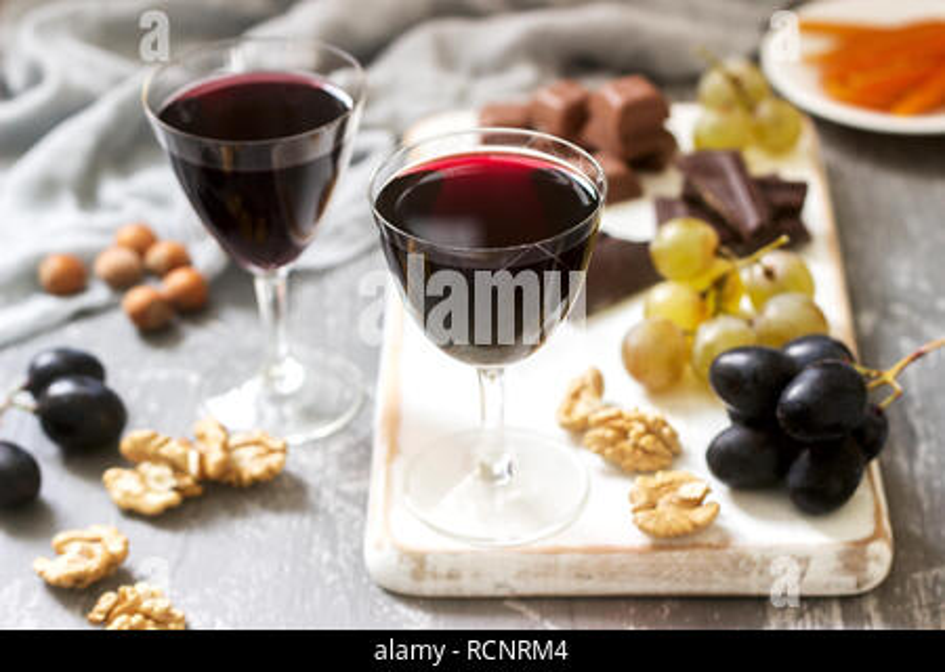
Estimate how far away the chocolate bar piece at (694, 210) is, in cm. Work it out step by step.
Endpoints: (654, 214), (738, 237)
Real span ≈ 3.4 cm
Span in pixels = sqrt((738 - 654)^2 + (237 - 214)^2) = 87 px
Focal length ≈ 2010 px
Distance = focal length * real span / span in pixels = 2010 * 3.4 / 87 = 78.6 cm
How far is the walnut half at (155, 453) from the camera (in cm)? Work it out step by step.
Endpoints: (120, 440), (201, 461)
Real span ≈ 2.8 cm
Span in pixels = sqrt((201 - 120)^2 + (461 - 440)^2) = 84 px
Distance = focal length * real span / span in pixels = 2010 * 2.8 / 84 = 67.0 cm
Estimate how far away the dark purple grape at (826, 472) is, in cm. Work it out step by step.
Endpoints: (786, 476), (863, 476)
Real span ≈ 2.4 cm
Span in pixels = 863 - 786 = 77 px
Distance = focal length * real span / span in pixels = 2010 * 2.4 / 77 = 62.6 cm
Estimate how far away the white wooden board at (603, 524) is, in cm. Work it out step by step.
Endpoints: (364, 521), (891, 524)
Real span ≈ 16.6 cm
Span in pixels = sqrt((891 - 364)^2 + (524 - 521)^2) = 527 px
Distance = focal length * real span / span in pixels = 2010 * 16.6 / 527 = 63.3 cm
